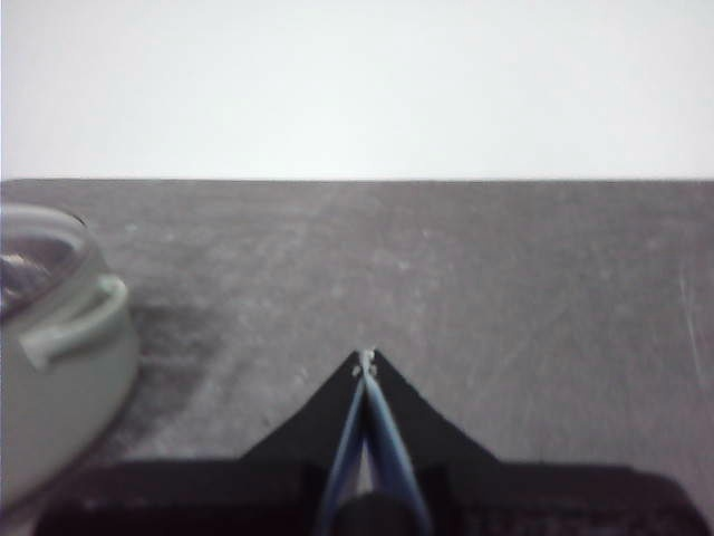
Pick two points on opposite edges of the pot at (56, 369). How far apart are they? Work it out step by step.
Actual size ≈ 18.9 cm
Opposite edges: (69, 214), (69, 461)
Size in the image = 461 - 214 = 247 px
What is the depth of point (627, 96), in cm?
68.3
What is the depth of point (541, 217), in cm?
64.2
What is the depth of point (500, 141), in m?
0.748
